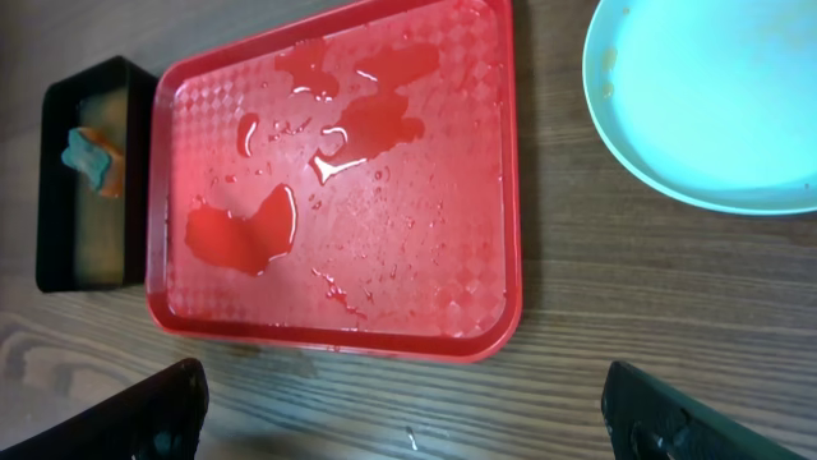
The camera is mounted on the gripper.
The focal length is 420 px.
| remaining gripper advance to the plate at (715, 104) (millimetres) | 187 |
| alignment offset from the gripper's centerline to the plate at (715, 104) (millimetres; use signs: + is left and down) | -187, -37 |
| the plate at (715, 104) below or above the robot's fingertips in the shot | above |
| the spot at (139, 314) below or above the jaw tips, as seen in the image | above |
